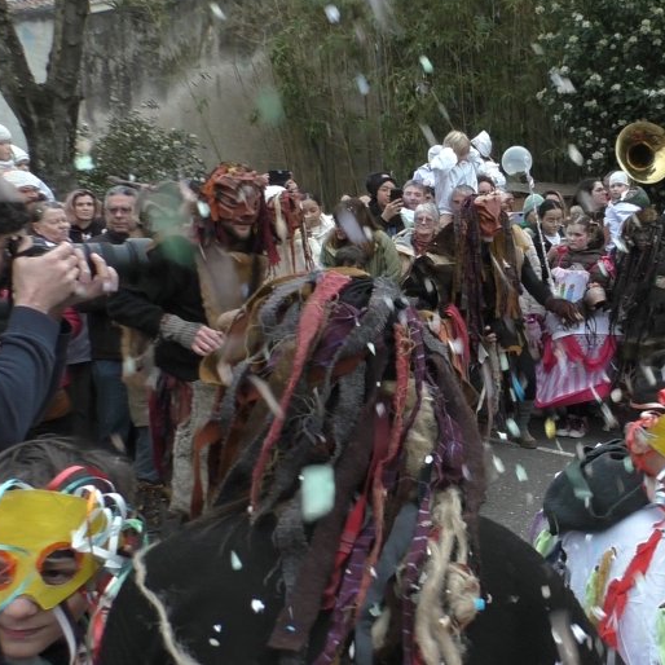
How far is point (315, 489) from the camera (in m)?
1.54
